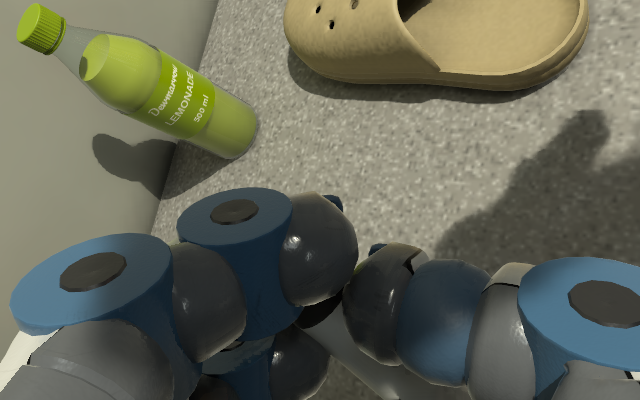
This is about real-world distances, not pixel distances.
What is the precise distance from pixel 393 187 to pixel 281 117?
15.3 centimetres

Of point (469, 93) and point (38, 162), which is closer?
point (469, 93)

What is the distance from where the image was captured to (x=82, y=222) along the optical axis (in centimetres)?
49.1

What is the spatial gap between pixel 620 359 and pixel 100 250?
0.258 feet

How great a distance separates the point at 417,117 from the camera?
1.294 feet

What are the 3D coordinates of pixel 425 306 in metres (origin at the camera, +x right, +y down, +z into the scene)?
(0.019, 0.019, 0.084)

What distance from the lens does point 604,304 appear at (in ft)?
0.243

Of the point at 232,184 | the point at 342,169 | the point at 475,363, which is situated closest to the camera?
the point at 475,363

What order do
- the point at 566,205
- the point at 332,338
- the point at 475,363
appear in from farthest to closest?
the point at 566,205
the point at 332,338
the point at 475,363

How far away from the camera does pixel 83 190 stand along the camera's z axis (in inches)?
19.20

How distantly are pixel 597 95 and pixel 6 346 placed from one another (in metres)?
0.537

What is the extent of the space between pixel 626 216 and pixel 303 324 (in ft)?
0.894

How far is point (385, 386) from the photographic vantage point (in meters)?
0.111

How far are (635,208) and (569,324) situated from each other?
27.2cm

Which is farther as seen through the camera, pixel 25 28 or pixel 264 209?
pixel 25 28

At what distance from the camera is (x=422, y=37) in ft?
1.270

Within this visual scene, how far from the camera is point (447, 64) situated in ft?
1.200

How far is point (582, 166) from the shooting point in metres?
0.316

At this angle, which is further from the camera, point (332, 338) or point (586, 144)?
point (586, 144)

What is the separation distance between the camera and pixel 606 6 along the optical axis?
333mm

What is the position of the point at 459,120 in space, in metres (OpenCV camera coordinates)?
(0.109, -0.062, 0.373)

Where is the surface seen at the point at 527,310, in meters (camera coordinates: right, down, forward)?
(0.033, 0.017, 0.075)

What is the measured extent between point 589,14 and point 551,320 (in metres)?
0.342
